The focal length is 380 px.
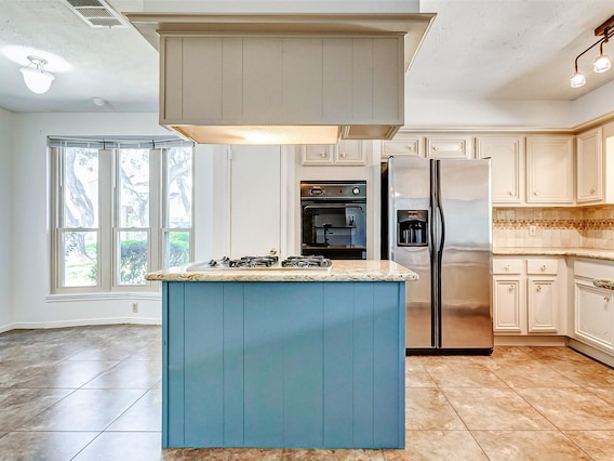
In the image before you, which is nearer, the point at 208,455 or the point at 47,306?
the point at 208,455

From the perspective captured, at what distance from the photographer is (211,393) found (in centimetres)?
194

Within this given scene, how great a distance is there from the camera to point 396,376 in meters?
1.91

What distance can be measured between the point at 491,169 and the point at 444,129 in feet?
2.13

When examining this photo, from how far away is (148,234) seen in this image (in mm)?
4536

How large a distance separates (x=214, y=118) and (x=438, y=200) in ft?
7.16

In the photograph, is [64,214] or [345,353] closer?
[345,353]

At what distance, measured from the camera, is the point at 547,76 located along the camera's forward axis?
11.0 ft

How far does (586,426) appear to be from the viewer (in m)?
2.14

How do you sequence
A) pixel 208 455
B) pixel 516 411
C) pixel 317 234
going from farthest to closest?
pixel 317 234 → pixel 516 411 → pixel 208 455

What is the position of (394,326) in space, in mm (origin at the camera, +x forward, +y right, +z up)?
(1911, 441, -484)

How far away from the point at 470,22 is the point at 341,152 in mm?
1453

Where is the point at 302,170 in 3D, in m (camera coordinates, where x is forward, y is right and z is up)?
(3.57, -0.05, 0.57)

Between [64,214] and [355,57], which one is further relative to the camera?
[64,214]

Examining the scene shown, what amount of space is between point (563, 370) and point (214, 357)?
2815 mm

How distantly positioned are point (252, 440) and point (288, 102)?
1.80m

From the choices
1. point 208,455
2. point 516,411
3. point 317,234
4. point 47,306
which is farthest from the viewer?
point 47,306

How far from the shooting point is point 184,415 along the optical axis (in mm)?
1941

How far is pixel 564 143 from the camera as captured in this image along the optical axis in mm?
3885

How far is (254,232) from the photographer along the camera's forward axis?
3.33 m

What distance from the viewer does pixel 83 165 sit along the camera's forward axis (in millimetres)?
4520

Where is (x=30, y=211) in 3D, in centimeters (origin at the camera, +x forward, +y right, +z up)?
(438, -317, 22)

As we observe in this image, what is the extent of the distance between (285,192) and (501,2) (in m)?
2.05
